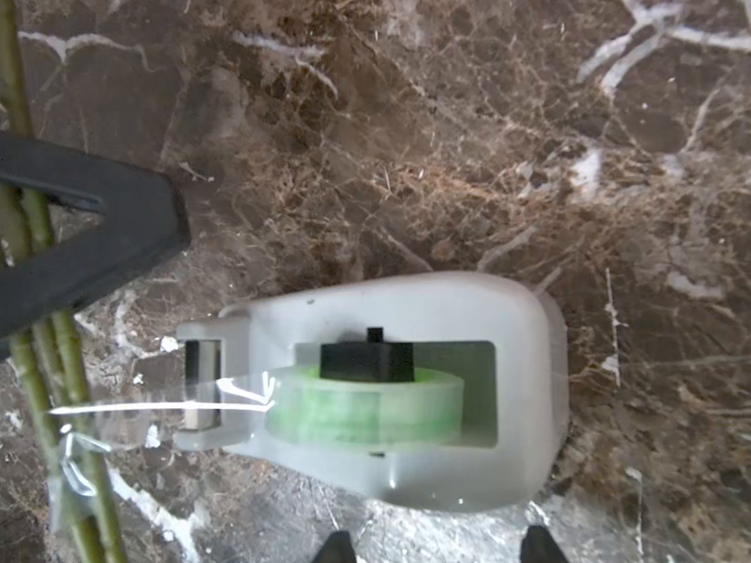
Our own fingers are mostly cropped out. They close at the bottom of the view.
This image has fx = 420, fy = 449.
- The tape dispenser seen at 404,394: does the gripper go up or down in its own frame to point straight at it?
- up
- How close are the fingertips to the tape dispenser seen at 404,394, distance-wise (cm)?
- 3.4 cm
